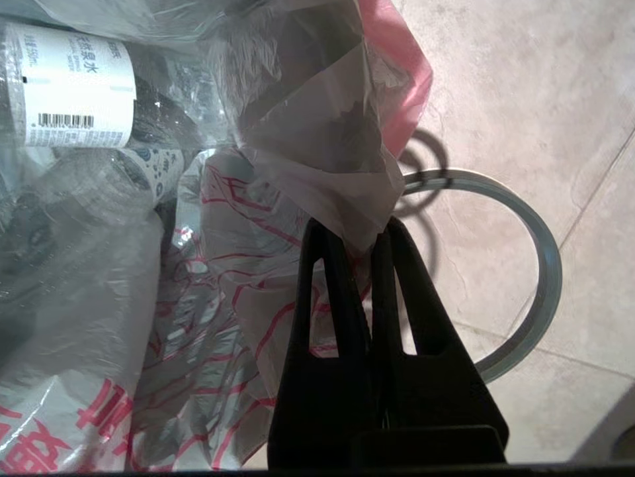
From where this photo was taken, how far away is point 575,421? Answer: approx. 51.5cm
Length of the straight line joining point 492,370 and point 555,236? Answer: approx. 17.0cm
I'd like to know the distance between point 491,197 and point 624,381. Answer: approx. 29.5cm
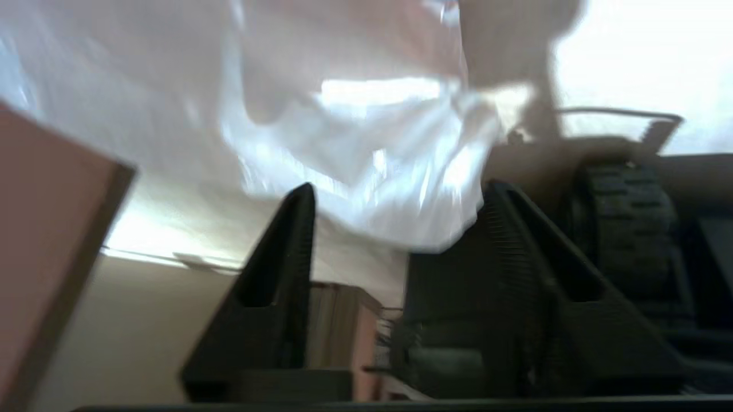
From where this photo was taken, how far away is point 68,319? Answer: approx. 34.4cm
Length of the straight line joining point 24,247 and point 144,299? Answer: approx. 70.6cm
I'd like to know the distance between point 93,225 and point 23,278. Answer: approx. 7.0cm
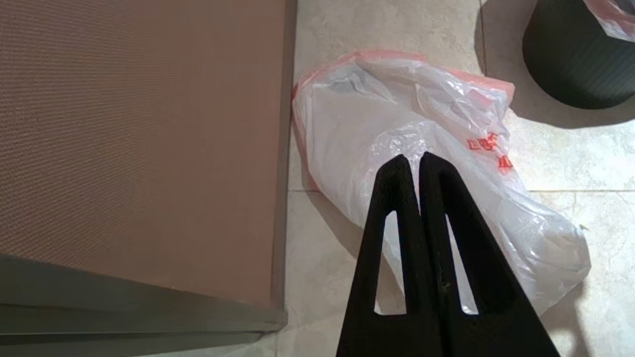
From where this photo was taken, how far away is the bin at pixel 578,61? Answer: approx. 60.3cm
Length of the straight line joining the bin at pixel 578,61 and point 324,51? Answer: approx. 37.5cm
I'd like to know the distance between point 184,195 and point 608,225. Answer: approx. 58.5cm
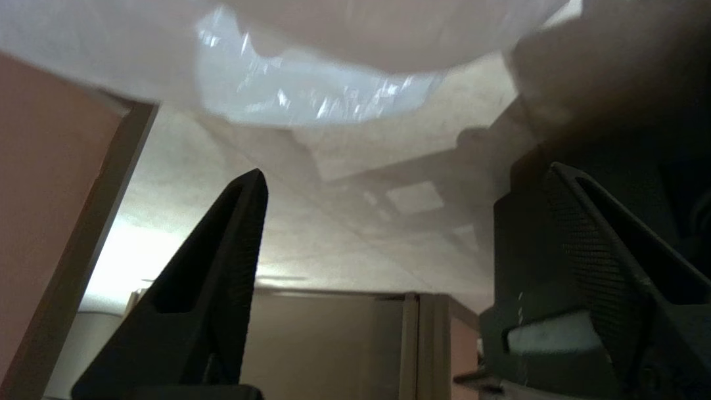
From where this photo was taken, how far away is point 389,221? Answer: approx. 60.2cm
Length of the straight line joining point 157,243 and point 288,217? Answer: approx. 29.5cm
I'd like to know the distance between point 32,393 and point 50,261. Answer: approx. 9.2cm
